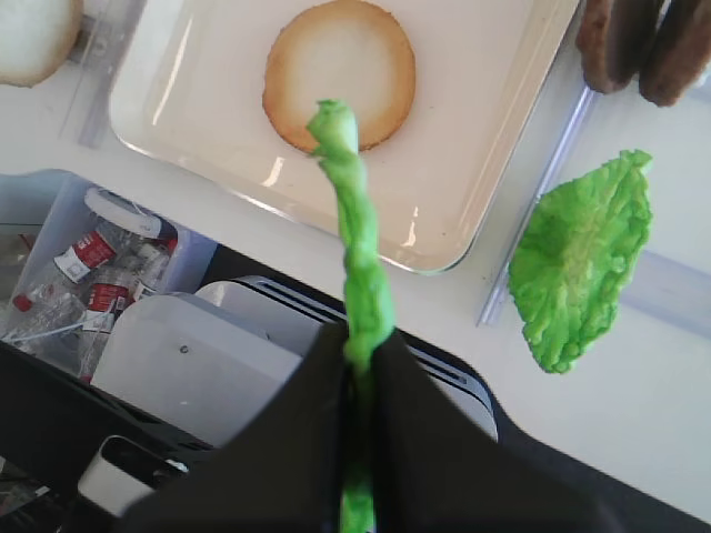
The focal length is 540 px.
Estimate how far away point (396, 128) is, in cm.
33.4
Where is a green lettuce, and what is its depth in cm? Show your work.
Location: (583, 239)
Edge pixels: (534, 357), (620, 153)
Span in the image = √((620 - 534)² + (357 - 153)²) = 221 px
Real span ≈ 11.1 cm
Depth = focal length · real span / span in the image = 540 · 11.1 / 221 = 27.1 cm
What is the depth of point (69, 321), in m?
1.137
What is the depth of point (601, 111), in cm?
32.4
